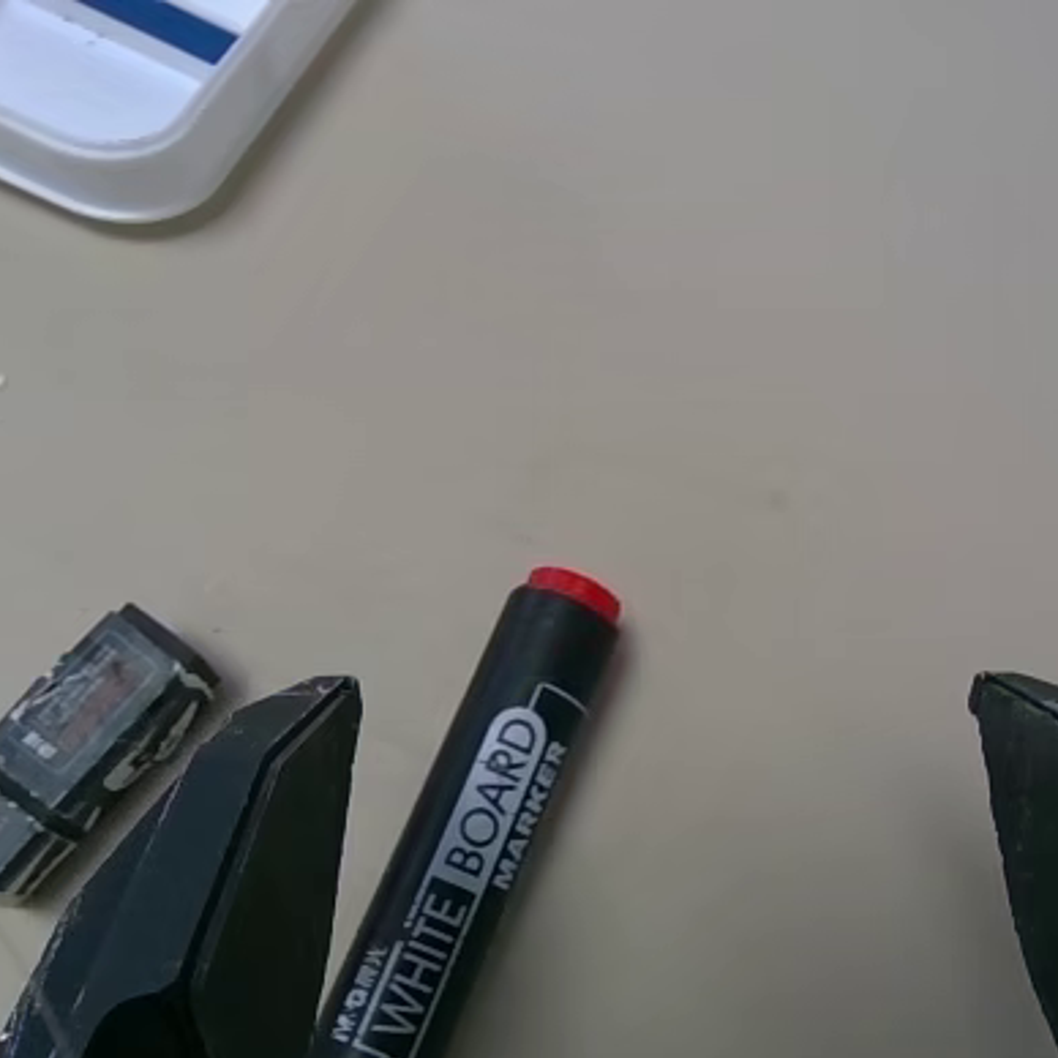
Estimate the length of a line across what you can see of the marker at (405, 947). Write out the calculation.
True size ≈ 1.6 cm
Edge pixels: (361, 929), (472, 976)
Size in pixels = √((472 − 361)² + (976 − 929)²) = 121 px
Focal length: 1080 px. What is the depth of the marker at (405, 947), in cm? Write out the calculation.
Depth = focal length × true size ÷ size in pixels = 1080 × 1.6 ÷ 121 = 14.3 cm
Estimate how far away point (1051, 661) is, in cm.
17.8
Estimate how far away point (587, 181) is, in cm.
19.8
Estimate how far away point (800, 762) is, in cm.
16.8
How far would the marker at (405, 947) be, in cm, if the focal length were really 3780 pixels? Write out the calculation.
Depth = focal length × true size ÷ size in pixels = 3780 × 1.6 ÷ 121 = 50.0 cm
